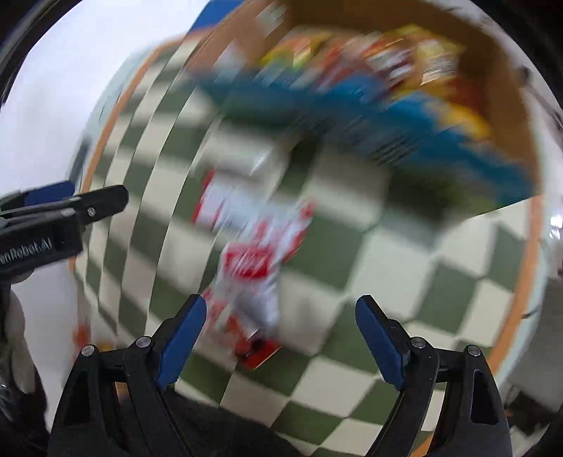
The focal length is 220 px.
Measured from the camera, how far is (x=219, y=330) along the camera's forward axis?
0.800ft

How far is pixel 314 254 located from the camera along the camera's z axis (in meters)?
0.23

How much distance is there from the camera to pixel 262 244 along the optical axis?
0.24 metres

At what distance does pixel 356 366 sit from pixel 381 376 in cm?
3.8

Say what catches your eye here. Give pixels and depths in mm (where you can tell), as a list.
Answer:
- table [405,267]: 204 mm
- box [507,91]
- packets [253,253]: 239 mm

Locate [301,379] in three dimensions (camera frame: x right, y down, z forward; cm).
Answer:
(2.4, 17.7, 21.8)

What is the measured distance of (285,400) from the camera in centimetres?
21.7

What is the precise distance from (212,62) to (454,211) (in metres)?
0.33

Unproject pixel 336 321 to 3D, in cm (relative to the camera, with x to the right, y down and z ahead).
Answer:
(6.1, 9.5, 21.6)

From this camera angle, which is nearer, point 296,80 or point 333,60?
point 296,80

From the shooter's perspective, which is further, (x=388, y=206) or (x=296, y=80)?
(x=388, y=206)

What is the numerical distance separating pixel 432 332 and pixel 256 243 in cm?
23.6

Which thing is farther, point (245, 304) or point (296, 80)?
point (245, 304)

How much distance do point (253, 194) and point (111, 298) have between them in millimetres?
338

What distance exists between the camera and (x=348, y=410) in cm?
19.8

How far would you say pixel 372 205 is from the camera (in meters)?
0.22

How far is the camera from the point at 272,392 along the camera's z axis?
0.729ft

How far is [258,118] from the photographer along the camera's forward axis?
21.5 cm
